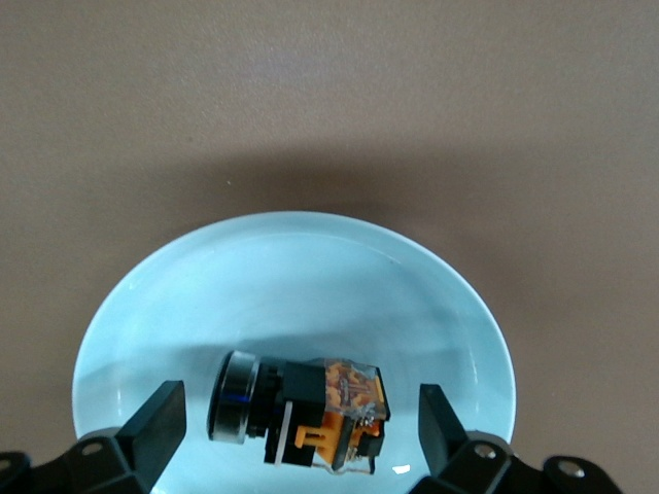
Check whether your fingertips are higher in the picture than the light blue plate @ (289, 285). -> no
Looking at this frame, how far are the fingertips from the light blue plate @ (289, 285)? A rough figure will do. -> approx. 2 inches
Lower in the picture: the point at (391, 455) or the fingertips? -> the point at (391, 455)
